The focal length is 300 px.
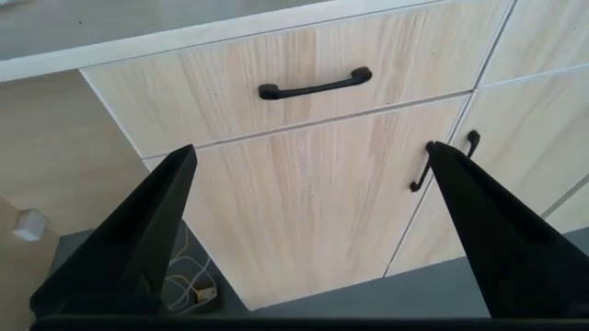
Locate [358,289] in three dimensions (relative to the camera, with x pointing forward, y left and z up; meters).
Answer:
(1.027, -0.231, -0.425)

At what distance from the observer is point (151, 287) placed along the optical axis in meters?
0.08

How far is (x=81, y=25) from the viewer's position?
0.29m

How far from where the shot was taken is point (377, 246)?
858 mm

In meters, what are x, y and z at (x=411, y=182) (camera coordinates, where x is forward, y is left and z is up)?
(0.635, -0.255, -0.037)

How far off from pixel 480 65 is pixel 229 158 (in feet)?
1.26

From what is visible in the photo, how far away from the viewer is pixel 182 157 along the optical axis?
107 mm

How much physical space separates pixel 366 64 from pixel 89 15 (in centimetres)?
30.1

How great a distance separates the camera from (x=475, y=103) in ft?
1.60

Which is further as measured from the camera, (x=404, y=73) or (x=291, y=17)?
(x=404, y=73)

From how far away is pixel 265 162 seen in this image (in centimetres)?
45.7

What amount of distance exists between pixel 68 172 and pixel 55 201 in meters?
0.19

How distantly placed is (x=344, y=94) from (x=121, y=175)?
985 millimetres

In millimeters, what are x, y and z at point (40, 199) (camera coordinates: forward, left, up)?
(1094, 911, -128)

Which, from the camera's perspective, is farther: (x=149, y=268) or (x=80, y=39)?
(x=80, y=39)

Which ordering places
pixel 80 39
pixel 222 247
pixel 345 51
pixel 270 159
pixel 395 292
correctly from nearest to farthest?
1. pixel 80 39
2. pixel 345 51
3. pixel 270 159
4. pixel 222 247
5. pixel 395 292

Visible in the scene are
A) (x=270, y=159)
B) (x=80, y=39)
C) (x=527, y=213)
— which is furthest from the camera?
(x=270, y=159)

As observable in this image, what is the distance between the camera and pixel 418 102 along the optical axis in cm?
44.8

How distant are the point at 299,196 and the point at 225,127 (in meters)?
0.24

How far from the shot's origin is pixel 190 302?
3.478 ft

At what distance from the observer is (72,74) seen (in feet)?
0.93

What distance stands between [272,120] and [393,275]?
86.4 centimetres
